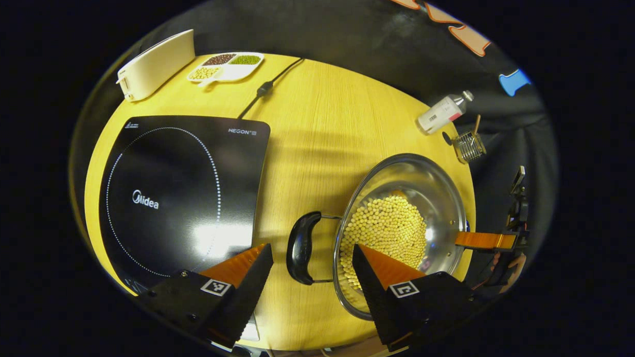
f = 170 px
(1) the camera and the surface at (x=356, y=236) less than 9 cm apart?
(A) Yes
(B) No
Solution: (B) No
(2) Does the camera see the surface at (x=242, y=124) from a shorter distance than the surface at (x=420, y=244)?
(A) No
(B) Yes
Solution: (B) Yes
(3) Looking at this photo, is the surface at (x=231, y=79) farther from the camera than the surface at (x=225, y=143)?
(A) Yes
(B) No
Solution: (A) Yes
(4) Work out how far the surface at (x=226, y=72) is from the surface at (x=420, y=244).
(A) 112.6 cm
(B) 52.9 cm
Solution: (B) 52.9 cm
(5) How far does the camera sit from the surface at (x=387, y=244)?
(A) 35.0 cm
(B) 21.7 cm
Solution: (B) 21.7 cm
